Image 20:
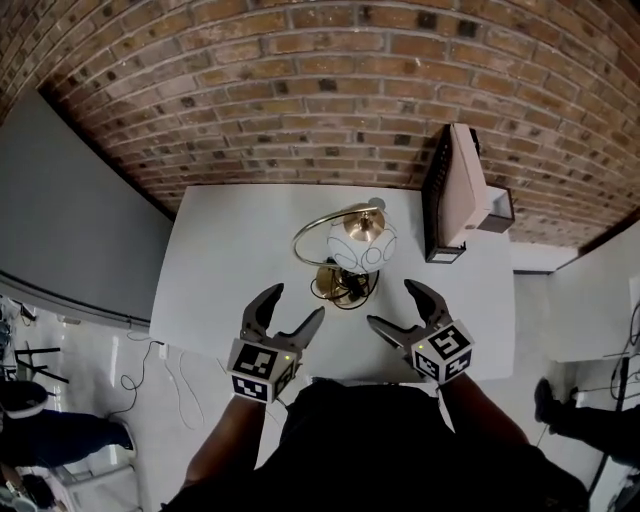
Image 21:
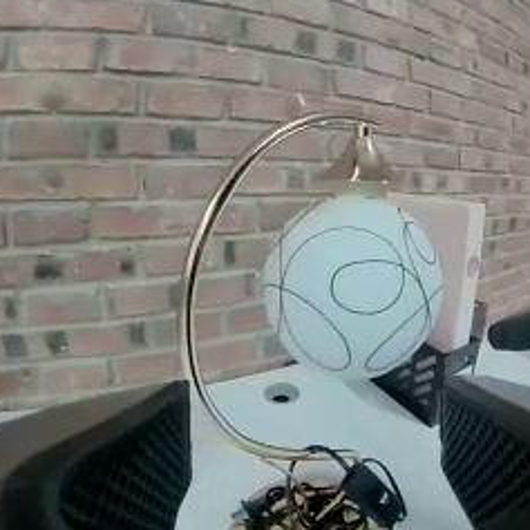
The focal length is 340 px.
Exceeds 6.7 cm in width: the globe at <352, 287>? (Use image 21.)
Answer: Yep
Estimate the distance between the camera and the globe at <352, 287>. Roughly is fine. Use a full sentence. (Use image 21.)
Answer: Along the camera's viewing axis, the globe at <352, 287> is 19 cm out.
